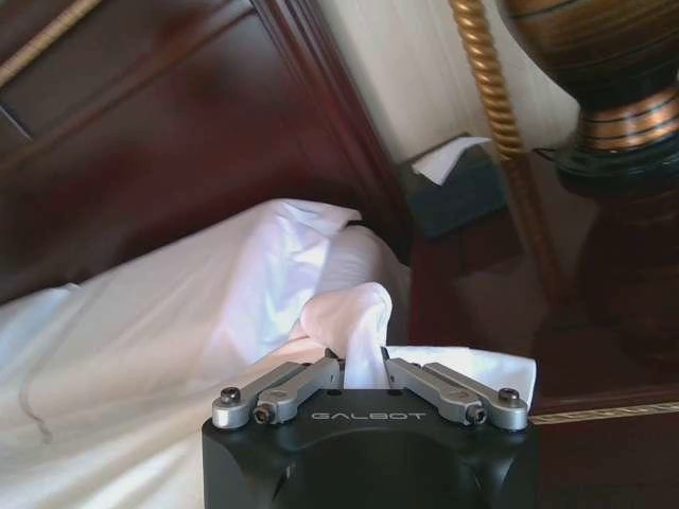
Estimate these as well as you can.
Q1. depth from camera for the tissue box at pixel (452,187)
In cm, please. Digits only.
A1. 62.6

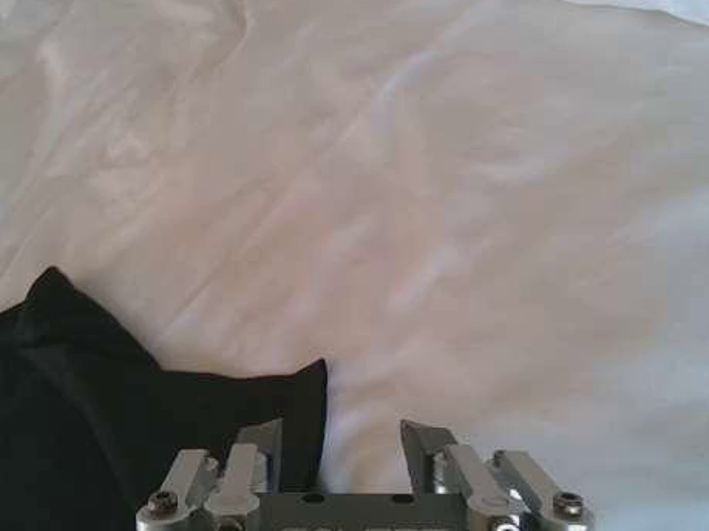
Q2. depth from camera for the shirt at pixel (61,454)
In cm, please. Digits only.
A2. 30.4

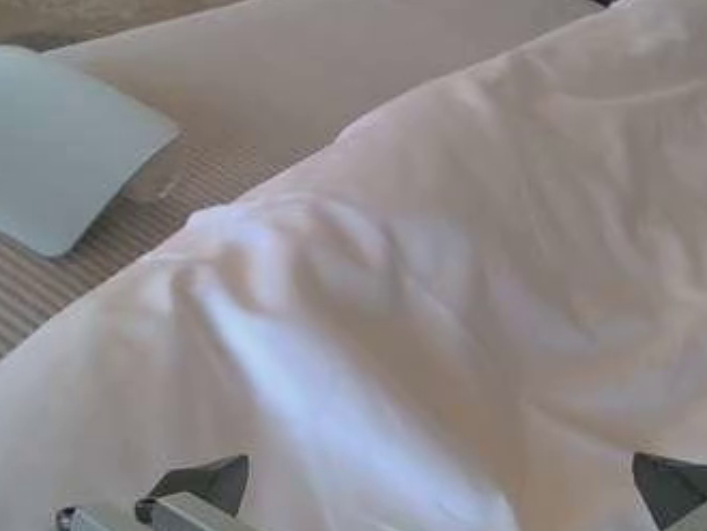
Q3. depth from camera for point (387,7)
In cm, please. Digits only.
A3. 123.5

